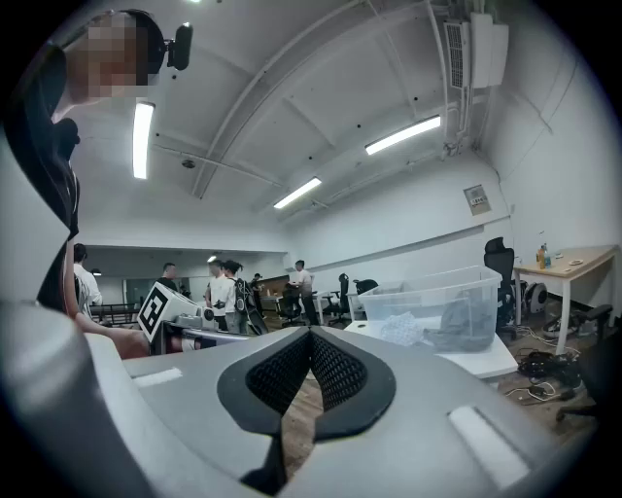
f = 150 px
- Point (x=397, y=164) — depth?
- 2.50 m
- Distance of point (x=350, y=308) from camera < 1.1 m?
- No
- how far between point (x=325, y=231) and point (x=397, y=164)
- 2.47 m
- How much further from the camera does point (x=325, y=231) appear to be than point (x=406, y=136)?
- 2.61 m
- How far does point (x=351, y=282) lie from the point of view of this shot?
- 3.74 m
